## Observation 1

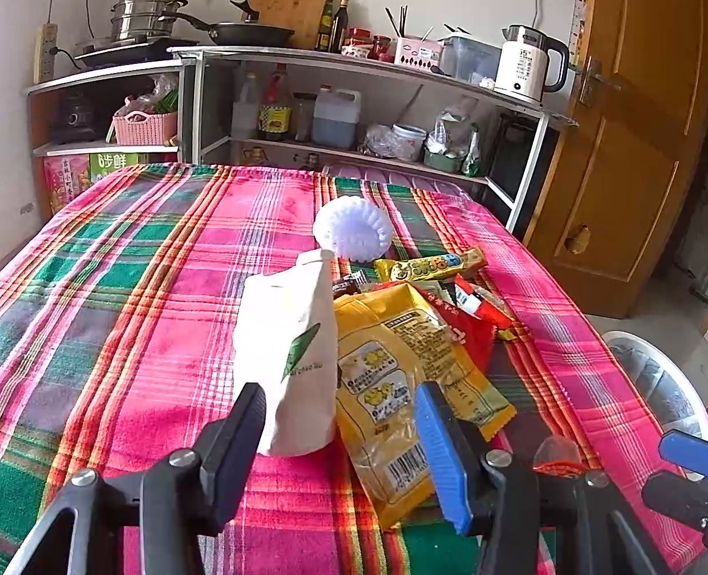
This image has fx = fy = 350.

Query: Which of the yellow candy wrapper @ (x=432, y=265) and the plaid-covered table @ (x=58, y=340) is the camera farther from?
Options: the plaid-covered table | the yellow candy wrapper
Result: the yellow candy wrapper
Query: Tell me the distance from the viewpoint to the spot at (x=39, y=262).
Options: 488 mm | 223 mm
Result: 223 mm
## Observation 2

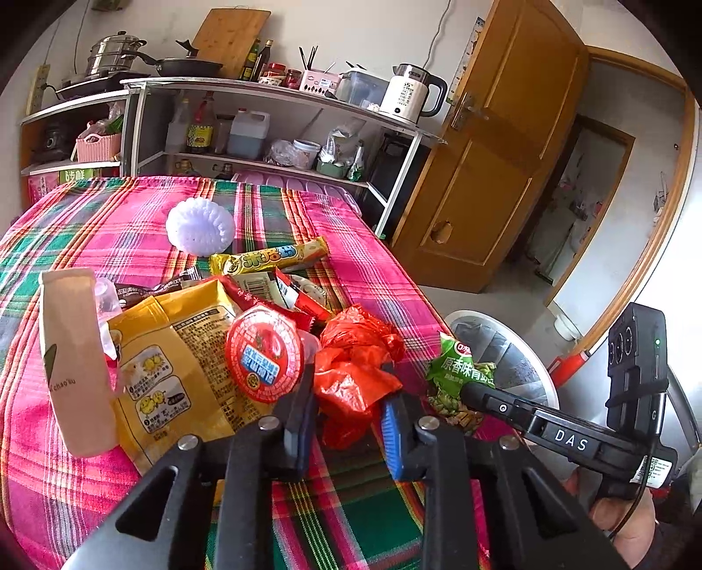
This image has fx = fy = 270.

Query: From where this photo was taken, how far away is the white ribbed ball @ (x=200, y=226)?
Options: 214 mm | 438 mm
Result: 214 mm
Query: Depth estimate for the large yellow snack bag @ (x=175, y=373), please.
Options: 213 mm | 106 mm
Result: 106 mm
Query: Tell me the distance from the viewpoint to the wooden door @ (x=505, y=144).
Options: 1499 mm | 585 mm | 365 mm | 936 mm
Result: 936 mm
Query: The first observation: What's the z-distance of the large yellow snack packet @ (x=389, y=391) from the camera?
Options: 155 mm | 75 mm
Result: 155 mm
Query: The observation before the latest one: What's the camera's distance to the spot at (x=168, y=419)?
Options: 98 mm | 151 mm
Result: 151 mm
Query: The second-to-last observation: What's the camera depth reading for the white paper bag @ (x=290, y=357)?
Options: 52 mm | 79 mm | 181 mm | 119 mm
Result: 119 mm
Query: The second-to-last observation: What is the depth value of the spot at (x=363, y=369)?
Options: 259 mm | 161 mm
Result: 161 mm
